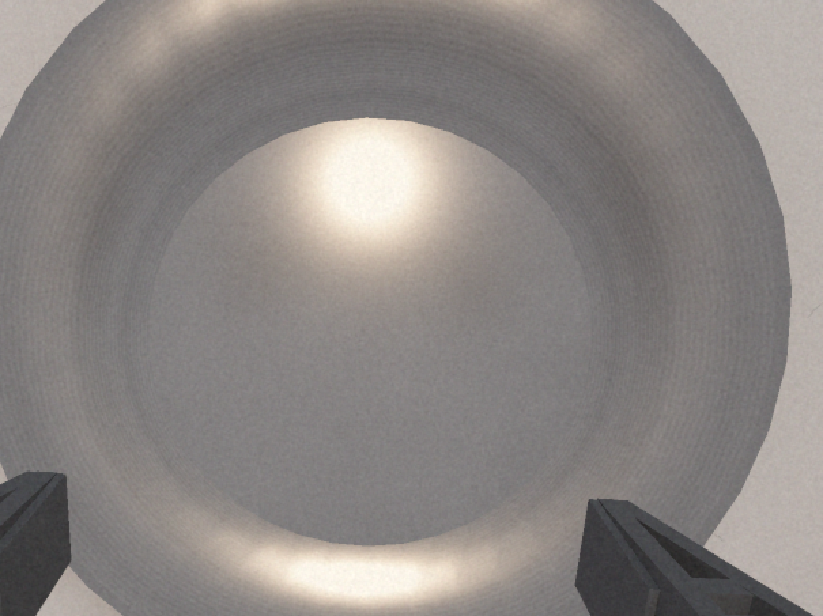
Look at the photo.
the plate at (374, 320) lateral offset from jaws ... right by 1 cm
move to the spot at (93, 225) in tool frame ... left by 6 cm, then up by 4 cm, then forward by 8 cm
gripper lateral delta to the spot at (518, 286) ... right by 5 cm
